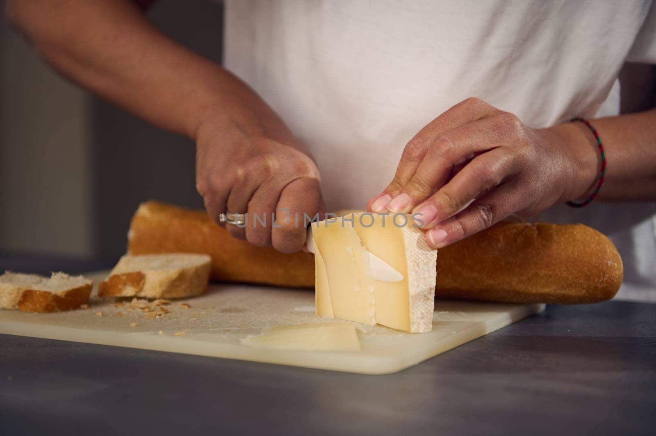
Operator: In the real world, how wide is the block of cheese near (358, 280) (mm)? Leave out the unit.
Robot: 97
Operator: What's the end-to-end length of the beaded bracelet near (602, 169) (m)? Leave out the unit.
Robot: 0.062
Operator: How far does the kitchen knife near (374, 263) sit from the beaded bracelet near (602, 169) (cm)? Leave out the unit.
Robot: 19.9
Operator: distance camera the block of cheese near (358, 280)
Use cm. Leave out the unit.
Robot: 69.1
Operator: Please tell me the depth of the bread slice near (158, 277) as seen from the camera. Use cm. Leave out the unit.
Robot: 77.7
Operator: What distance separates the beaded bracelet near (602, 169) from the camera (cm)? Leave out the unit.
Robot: 75.0
